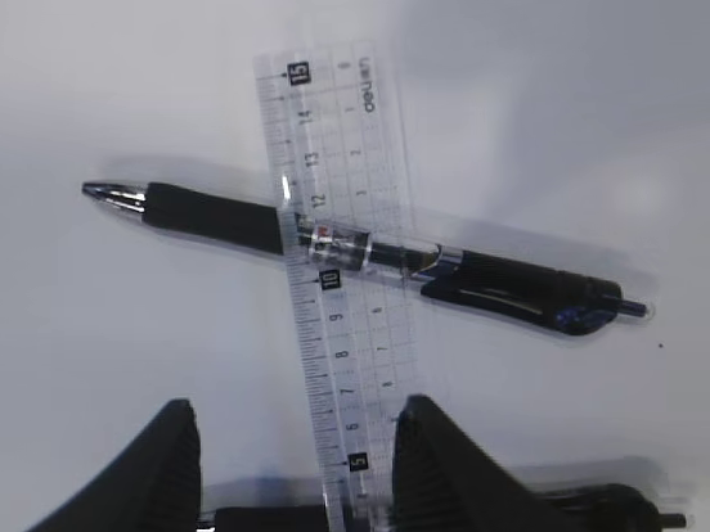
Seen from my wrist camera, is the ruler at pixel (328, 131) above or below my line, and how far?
0.043 m up
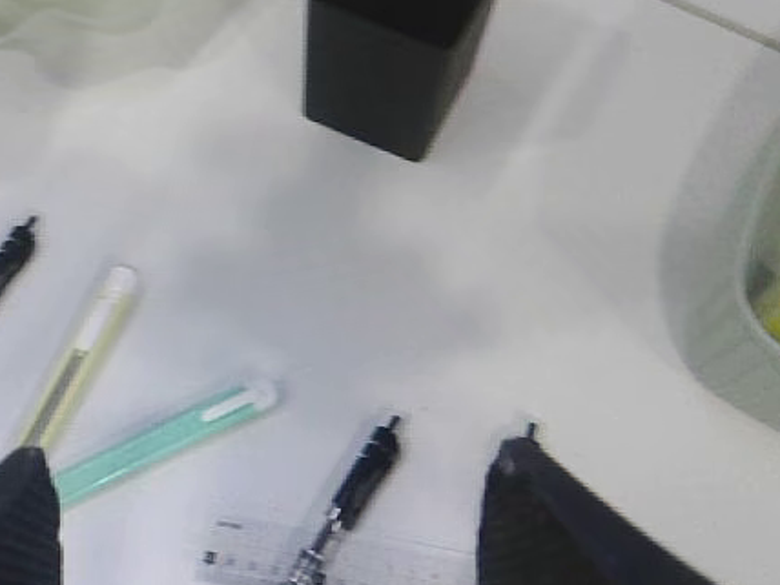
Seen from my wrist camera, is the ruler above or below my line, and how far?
0.210 m down
